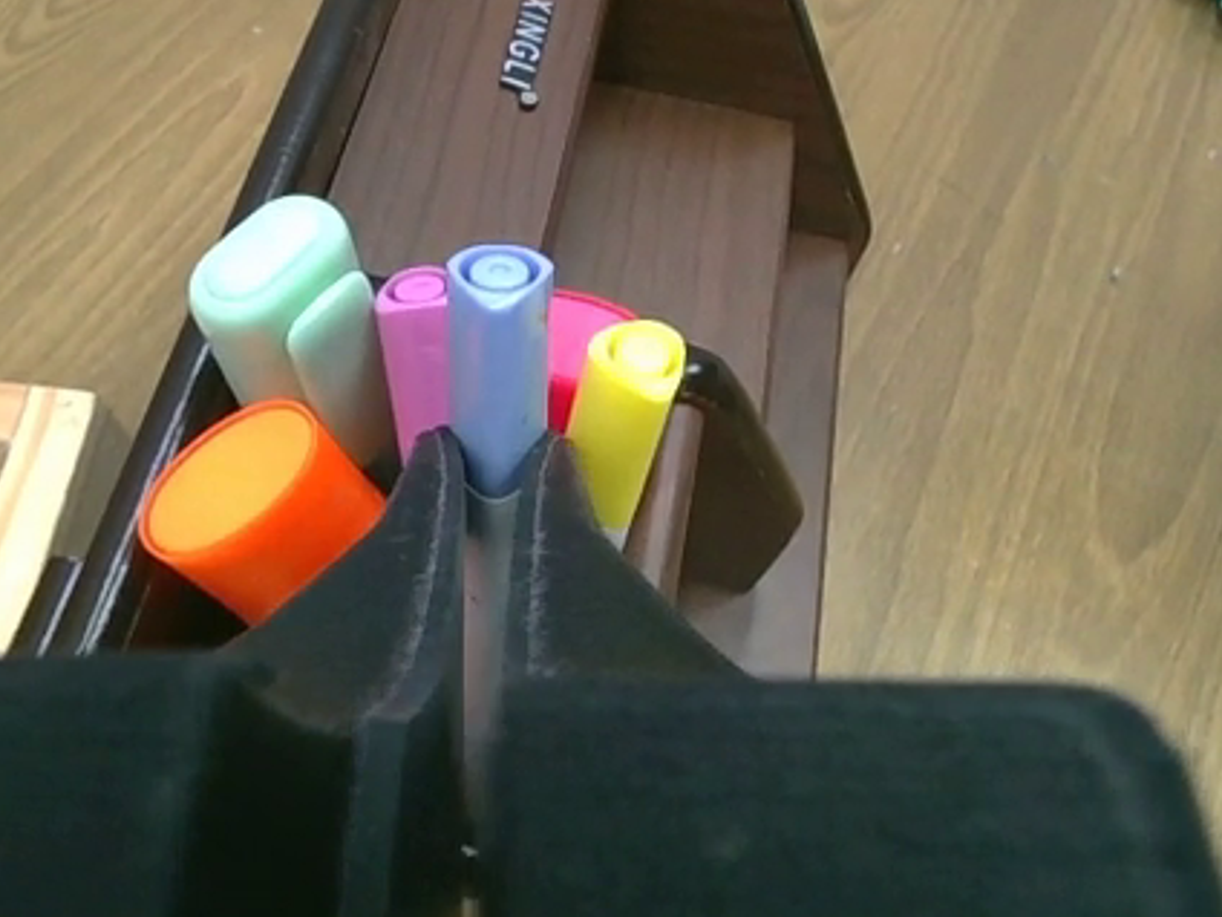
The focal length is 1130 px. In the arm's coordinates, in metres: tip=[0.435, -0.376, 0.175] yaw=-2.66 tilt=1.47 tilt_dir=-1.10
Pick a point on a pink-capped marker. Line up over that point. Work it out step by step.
Pink-capped marker: at (410, 307)
Where the gripper would land: (506, 464)
Offset right in the picture ≈ -0.012 m
Offset up in the picture ≈ 0.012 m
Picture right, in the arm's axes = (cos(yaw), sin(yaw)) = (cos(-2.66), sin(-2.66)) = (-0.886, -0.463)
Picture up, in the arm's axes = (-sin(yaw), cos(yaw)) = (0.463, -0.886)
Move = offset right × picture right + offset up × picture up = -0.012 × (-0.886, -0.463) + 0.012 × (0.463, -0.886) = (0.016, -0.005) m
Target = tip + move = (0.435, -0.376) + (0.016, -0.005) = (0.451, -0.381) m
Distance to move = √(0.016² + (-0.005)²) = 0.017 m
Lined up before moving (within 0.02 m)? 0.017 < 0.02, so yes
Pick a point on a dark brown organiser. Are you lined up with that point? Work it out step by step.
Dark brown organiser: at (658, 142)
Where the gripper would land: (506, 464)
Offset right in the picture ≈ 0.032 m
Offset up in the picture ≈ 0.111 m
Picture right, in the arm's axes = (cos(yaw), sin(yaw)) = (cos(-2.66), sin(-2.66)) = (-0.886, -0.463)
Picture up, in the arm's axes = (-sin(yaw), cos(yaw)) = (0.463, -0.886)
Move = offset right × picture right + offset up × picture up = 0.032 × (-0.886, -0.463) + 0.111 × (0.463, -0.886) = (0.023, -0.113) m
Target = tip + move = (0.435, -0.376) + (0.023, -0.113) = (0.458, -0.489) m
Distance to move = √(0.023² + (-0.113)²) = 0.115 m
Lined up (within 0.02 m)? 0.115 ≥ 0.02, so no
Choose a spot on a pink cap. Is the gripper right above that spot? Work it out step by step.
Pink cap: at (577, 315)
Where the gripper would land: (506, 464)
Offset right in the picture ≈ 0.009 m
Offset up in the picture ≈ 0.021 m
Picture right, in the arm's axes = (cos(yaw), sin(yaw)) = (cos(-2.66), sin(-2.66)) = (-0.886, -0.463)
Picture up, in the arm's axes = (-sin(yaw), cos(yaw)) = (0.463, -0.886)
Move = offset right × picture right + offset up × picture up = 0.009 × (-0.886, -0.463) + 0.021 × (0.463, -0.886) = (0.002, -0.023) m
Target = tip + move = (0.435, -0.376) + (0.002, -0.023) = (0.437, -0.399) m
Distance to move = √(0.002² + (-0.023)²) = 0.023 m
Lined up (within 0.02 m)? 0.023 ≥ 0.02, so no
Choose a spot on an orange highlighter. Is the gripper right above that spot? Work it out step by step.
Orange highlighter: at (263, 503)
Where the gripper would land: (506, 464)
Offset right in the picture ≈ -0.030 m
Offset up in the picture ≈ -0.008 m
Picture right, in the arm's axes = (cos(yaw), sin(yaw)) = (cos(-2.66), sin(-2.66)) = (-0.886, -0.463)
Picture up, in the arm's axes = (-sin(yaw), cos(yaw)) = (0.463, -0.886)
Move = offset right × picture right + offset up × picture up = -0.030 × (-0.886, -0.463) + (-0.008) × (0.463, -0.886) = (0.023, 0.021) m
Target = tip + move = (0.435, -0.376) + (0.023, 0.021) = (0.458, -0.355) m
Distance to move = √(0.023² + 0.021²) = 0.031 m
Lined up (within 0.02 m)? 0.031 ≥ 0.02, so no
